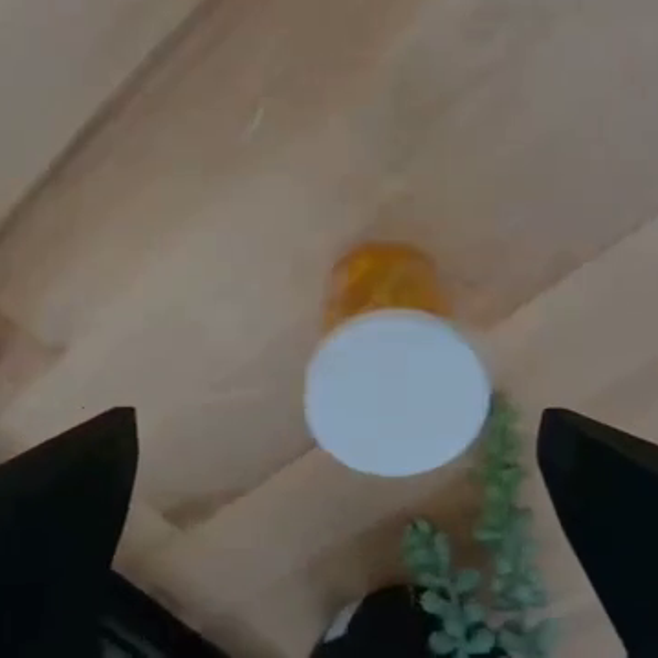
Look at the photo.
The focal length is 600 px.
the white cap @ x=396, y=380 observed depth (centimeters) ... 14.7
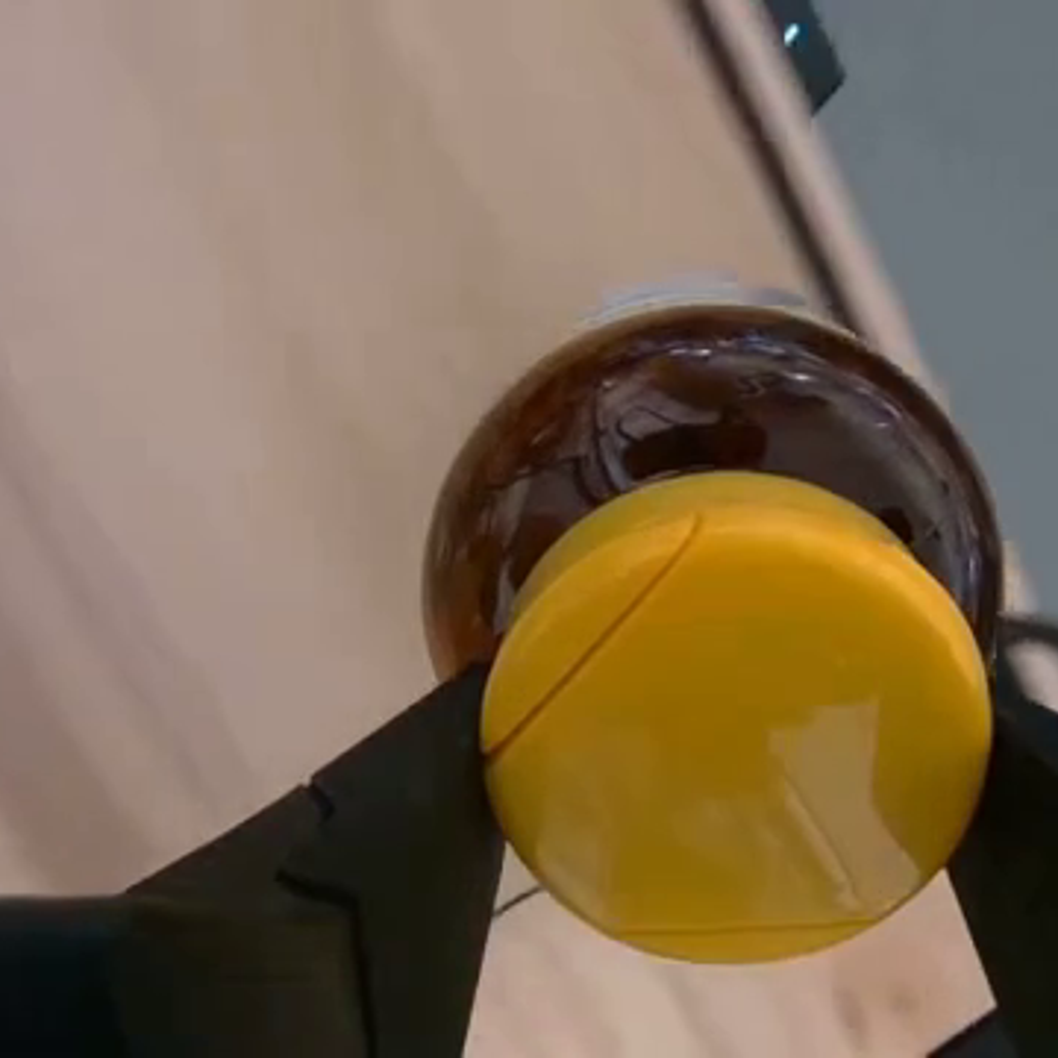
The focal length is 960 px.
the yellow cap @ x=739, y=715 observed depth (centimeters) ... 8.5
